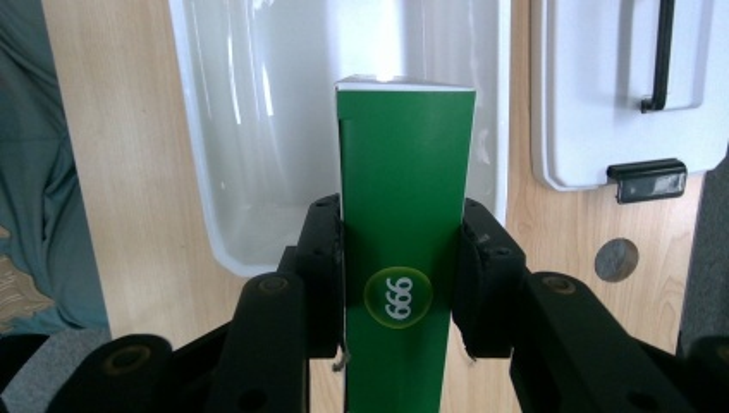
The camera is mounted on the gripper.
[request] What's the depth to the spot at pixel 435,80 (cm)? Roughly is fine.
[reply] 32
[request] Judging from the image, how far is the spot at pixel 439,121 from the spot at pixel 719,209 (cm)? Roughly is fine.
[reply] 132
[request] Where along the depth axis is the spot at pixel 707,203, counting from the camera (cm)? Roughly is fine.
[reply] 100
